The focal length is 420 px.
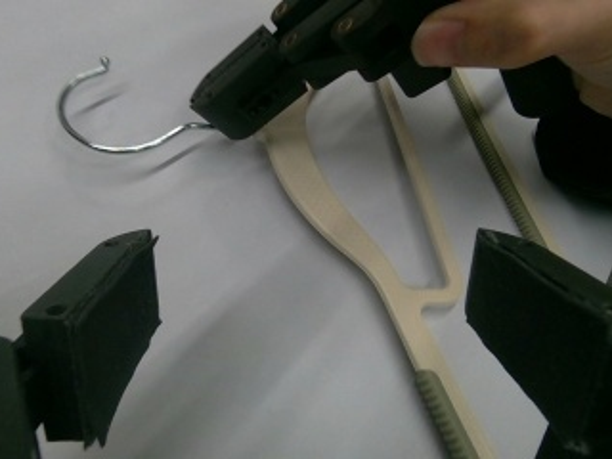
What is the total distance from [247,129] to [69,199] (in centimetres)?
7.2

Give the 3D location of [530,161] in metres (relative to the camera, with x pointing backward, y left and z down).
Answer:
(-0.222, -0.114, -0.035)

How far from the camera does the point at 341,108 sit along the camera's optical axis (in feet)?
0.69

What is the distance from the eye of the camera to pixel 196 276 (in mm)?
142

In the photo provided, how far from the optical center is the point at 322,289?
15.2cm

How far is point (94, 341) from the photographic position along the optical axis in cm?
6.5

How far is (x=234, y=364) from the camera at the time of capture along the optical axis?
0.13 meters

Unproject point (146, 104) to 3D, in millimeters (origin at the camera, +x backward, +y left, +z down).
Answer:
(-181, 72, -56)

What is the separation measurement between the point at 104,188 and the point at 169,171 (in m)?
0.03

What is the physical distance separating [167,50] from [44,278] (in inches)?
5.16

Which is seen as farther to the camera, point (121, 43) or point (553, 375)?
point (121, 43)

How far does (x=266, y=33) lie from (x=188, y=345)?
4.44 inches

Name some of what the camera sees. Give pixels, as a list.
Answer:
- cream hanger (341,224)

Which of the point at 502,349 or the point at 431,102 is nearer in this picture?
the point at 502,349

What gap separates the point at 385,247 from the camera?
0.555 ft

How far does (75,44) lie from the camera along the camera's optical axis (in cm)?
19.0

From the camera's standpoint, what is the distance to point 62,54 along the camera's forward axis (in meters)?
0.18

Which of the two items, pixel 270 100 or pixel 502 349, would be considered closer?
pixel 502 349
